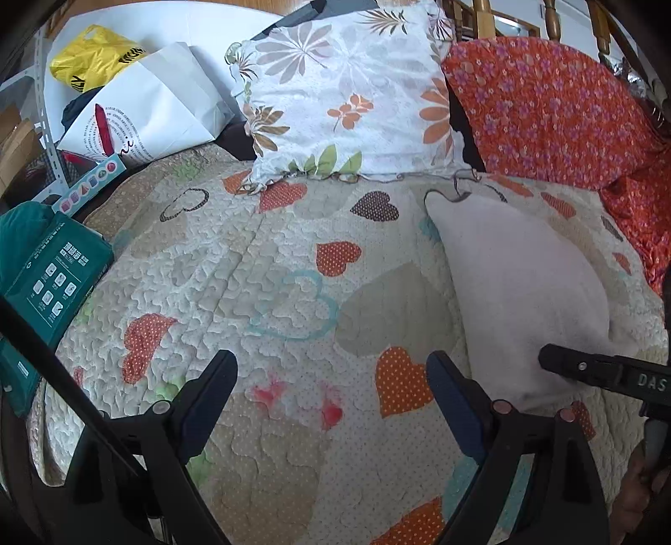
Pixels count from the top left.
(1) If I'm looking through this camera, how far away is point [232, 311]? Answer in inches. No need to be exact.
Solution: Estimated at 10 inches.
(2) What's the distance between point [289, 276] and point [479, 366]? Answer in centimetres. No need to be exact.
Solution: approx 22 centimetres
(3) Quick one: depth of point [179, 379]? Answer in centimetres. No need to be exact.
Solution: The camera is 19 centimetres from point [179, 379].
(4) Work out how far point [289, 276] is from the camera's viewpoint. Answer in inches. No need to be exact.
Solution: 11 inches.
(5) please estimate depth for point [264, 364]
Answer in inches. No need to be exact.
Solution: Looks like 8 inches.
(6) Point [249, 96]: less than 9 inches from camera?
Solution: No.
